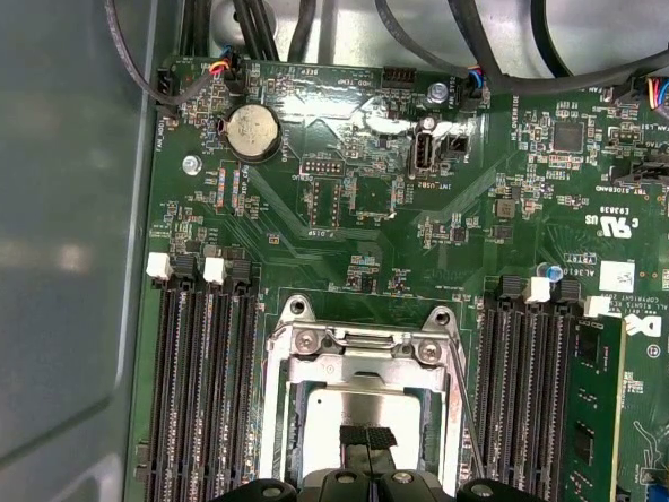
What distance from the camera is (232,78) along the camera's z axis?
0.166 meters

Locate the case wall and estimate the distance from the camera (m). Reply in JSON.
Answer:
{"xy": [50, 261], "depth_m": 0.125}

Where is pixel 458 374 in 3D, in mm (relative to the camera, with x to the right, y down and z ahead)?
(46, 46, 166)

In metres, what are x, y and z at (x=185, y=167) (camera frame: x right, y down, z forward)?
(-0.058, -0.033, 0.176)

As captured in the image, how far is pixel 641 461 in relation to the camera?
0.559ft

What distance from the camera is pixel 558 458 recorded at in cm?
16.6

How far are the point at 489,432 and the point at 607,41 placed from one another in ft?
0.555

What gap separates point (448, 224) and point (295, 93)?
79 mm

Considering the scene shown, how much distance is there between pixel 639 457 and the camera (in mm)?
171

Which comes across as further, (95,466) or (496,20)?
(496,20)

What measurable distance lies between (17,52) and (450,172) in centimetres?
14.1

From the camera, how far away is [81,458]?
146 mm

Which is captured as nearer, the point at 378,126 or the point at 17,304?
the point at 17,304

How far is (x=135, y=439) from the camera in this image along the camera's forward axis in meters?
0.173

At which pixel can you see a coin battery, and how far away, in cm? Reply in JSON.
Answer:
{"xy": [251, 130], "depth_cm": 17.1}

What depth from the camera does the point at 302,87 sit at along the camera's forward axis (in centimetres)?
17.7

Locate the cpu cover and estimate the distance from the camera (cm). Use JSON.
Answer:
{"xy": [361, 369], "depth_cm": 16.7}

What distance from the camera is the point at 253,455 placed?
17.2 cm

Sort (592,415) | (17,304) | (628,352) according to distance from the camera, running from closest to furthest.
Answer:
(17,304) → (592,415) → (628,352)

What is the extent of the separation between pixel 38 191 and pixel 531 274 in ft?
0.547
